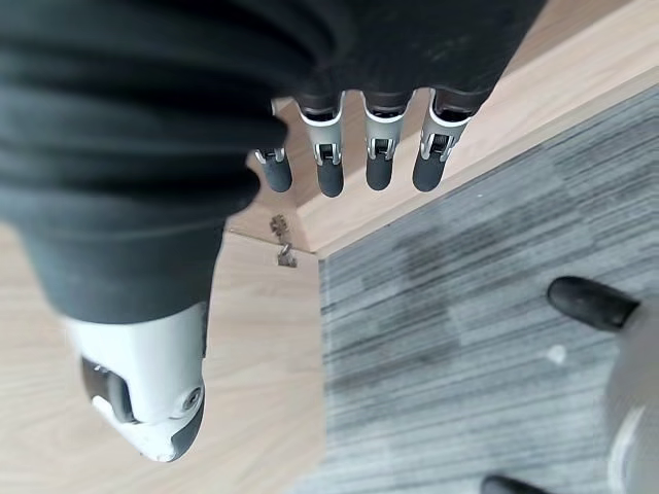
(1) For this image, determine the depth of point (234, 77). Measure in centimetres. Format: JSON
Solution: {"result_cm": 4.7}
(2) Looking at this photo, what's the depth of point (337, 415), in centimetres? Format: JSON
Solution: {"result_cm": 69.5}
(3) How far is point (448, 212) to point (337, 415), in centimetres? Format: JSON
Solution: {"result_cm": 48.0}
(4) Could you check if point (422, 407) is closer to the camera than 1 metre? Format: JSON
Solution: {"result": true}
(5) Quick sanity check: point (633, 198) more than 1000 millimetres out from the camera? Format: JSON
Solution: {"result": false}
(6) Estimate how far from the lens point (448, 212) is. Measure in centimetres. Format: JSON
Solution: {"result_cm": 63.3}
